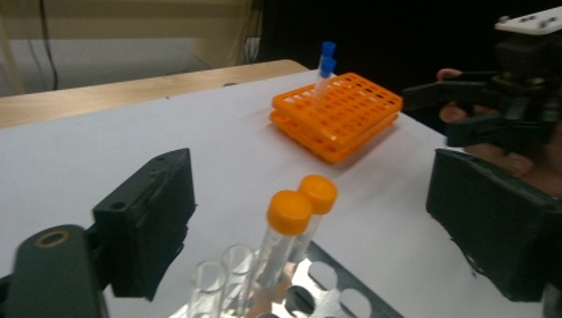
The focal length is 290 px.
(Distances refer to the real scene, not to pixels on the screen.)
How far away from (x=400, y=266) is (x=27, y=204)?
1.122 feet

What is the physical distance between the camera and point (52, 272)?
0.164 ft

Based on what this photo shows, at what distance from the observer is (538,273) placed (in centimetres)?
6.9

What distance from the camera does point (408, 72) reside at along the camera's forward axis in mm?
1126

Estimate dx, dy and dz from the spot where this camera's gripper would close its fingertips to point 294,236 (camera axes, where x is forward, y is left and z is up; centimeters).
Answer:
(2.4, 0.3, -3.1)

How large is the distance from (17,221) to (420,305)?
0.345m

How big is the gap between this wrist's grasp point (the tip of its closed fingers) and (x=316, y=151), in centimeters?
27.1

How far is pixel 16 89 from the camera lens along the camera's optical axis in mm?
1261

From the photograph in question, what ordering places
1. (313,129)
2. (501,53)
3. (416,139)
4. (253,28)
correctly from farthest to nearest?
1. (253,28)
2. (416,139)
3. (313,129)
4. (501,53)

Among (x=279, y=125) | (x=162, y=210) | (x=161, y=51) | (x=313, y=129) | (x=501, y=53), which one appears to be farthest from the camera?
(x=161, y=51)

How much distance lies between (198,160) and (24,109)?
235 mm

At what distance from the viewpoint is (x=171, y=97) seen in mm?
428

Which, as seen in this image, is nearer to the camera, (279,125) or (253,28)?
(279,125)

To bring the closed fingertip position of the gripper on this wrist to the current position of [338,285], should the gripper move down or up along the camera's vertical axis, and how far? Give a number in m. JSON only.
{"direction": "down", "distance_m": 0.069}

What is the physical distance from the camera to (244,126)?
16.25 inches

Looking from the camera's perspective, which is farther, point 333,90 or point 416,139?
point 416,139

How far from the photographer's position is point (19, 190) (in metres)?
0.249

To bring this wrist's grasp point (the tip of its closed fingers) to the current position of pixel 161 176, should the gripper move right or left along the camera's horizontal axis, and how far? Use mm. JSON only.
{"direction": "left", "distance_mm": 42}

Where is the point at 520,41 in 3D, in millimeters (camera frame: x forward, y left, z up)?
(248, -210, 102)

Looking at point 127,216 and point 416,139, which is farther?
point 416,139

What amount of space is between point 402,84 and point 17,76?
5.345ft

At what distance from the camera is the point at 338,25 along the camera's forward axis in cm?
129.3

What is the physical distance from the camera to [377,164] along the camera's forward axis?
41.5cm

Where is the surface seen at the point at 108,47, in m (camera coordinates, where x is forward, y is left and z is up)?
(1.963, 1.181, 0.766)

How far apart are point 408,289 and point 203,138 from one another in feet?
0.927

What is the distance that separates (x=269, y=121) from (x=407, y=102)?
0.650 ft

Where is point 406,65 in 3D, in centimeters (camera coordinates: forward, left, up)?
(112.8, -50.1, 36.6)
